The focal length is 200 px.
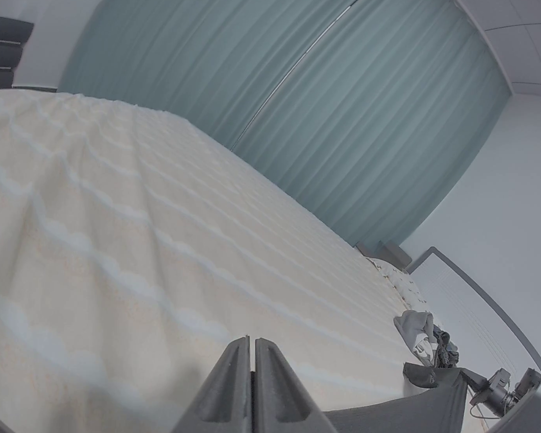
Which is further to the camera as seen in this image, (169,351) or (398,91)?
(398,91)

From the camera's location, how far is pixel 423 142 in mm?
1426

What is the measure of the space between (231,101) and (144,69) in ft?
2.293

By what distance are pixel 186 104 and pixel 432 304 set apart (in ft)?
7.314

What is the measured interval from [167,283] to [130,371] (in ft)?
0.268

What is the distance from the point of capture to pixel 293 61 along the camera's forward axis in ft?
3.958

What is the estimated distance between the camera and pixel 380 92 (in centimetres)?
129.1

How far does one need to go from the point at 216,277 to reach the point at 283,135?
134.8cm

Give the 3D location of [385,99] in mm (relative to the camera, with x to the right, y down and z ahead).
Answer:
(859, -871, 1310)

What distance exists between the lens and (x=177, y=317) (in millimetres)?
137

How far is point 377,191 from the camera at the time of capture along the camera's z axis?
1587 millimetres

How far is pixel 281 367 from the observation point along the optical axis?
62 millimetres

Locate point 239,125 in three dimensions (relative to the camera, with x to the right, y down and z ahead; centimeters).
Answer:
(-20.6, -63.1, 134.1)

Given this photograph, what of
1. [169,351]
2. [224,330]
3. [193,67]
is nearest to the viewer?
[169,351]

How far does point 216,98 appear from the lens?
126.5 centimetres

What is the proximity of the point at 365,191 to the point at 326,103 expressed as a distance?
2.426ft

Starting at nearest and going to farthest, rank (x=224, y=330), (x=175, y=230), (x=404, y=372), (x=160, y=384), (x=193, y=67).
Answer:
(x=160, y=384) < (x=224, y=330) < (x=175, y=230) < (x=404, y=372) < (x=193, y=67)

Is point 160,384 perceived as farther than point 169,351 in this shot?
No

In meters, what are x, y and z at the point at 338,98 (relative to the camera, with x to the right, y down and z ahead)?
(0.488, -0.829, 1.312)

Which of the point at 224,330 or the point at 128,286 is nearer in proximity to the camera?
the point at 128,286

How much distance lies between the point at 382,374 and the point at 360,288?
1.261 feet

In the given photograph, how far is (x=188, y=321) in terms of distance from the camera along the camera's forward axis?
0.462ft

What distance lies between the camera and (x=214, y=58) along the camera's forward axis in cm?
116.2
